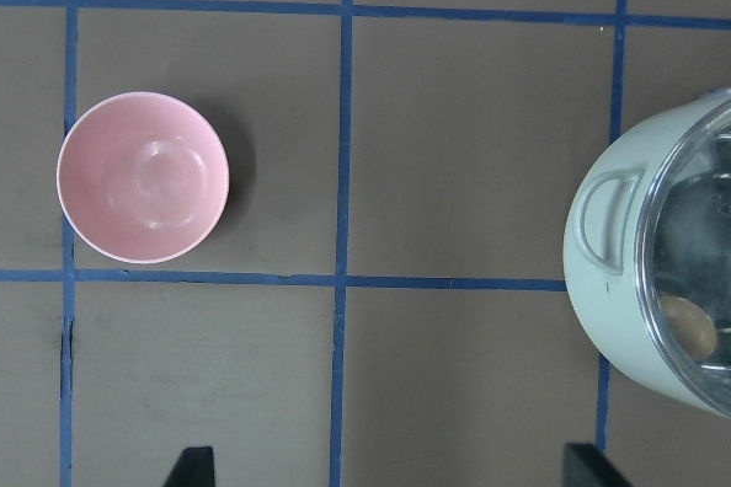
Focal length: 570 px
Check whether the lid sits less than 30 cm away from the jaw tips. Reply YES or NO.
NO
In the left-right direction, how far is the pot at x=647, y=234 from the fingers? Use cm.
Should be 19.0 cm to the right.
How far must the end effector move forward until its tips are level with the pot? Use cm.
Something like 21.9 cm.
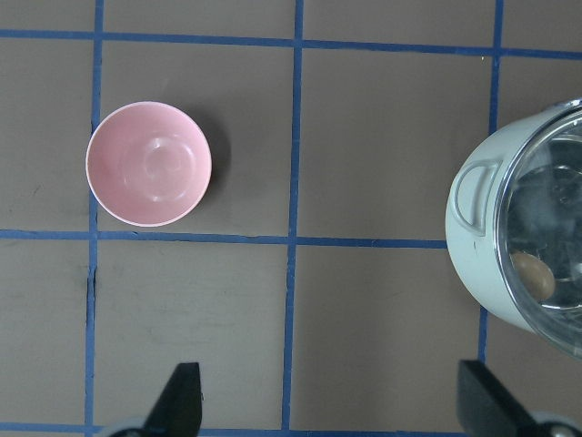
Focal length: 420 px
Check whether the pink bowl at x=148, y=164 sits less than 86 cm away from the jaw tips. Reply YES or NO.
YES
In the left-right direction, how far is the light brown egg from the fingers? Use cm.
Should be 24.4 cm to the right.
How far must the end effector move forward until its tips are level with the light brown egg? Use cm.
Something like 28.5 cm.
